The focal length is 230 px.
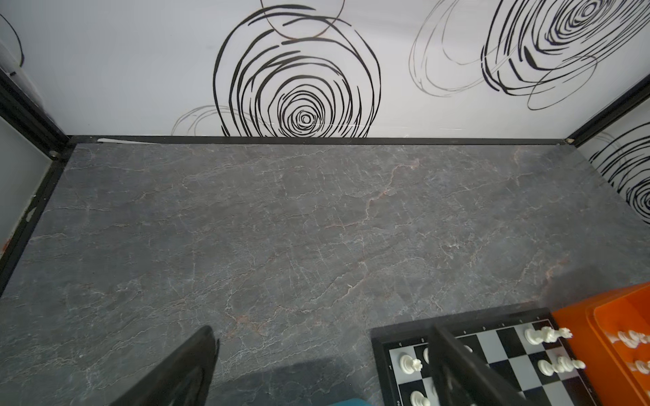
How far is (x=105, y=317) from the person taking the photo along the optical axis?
0.27 m

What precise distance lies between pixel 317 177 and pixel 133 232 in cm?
28.5

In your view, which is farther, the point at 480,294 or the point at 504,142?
the point at 504,142

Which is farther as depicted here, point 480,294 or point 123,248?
point 480,294

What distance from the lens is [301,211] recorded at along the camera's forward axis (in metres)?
0.38

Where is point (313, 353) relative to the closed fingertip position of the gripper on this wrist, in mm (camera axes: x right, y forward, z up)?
(-10, 185, -118)

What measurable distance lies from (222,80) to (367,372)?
0.46 metres

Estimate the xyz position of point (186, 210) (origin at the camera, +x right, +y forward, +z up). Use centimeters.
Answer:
(-20.7, 34.4, -0.6)

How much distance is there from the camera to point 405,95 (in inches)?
18.12

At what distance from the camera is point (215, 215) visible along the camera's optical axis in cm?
34.8

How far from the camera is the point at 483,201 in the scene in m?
0.45

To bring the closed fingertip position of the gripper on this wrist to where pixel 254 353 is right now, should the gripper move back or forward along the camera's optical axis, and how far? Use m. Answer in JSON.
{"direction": "forward", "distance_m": 0.175}

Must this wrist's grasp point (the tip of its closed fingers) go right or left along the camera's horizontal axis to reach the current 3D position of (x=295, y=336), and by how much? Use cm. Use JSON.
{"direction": "left", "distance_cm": 3.4}

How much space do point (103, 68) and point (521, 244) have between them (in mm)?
743

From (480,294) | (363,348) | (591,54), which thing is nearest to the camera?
(363,348)

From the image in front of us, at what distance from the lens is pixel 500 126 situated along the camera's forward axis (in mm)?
562

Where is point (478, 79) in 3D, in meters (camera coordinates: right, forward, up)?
(0.311, 0.454, 0.239)

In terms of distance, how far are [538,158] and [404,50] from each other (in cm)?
43.5

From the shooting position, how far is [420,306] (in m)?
0.33

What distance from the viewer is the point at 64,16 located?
0.29 metres

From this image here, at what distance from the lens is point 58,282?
0.902 ft

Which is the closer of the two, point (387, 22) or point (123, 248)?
point (123, 248)

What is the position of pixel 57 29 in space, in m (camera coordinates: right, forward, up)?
(-0.350, 0.300, 0.219)

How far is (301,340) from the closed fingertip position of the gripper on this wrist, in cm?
21.9

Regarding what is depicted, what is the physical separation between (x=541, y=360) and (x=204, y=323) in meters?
0.44

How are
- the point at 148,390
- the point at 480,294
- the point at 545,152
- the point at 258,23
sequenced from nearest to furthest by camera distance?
1. the point at 148,390
2. the point at 258,23
3. the point at 480,294
4. the point at 545,152

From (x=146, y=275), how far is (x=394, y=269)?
343mm
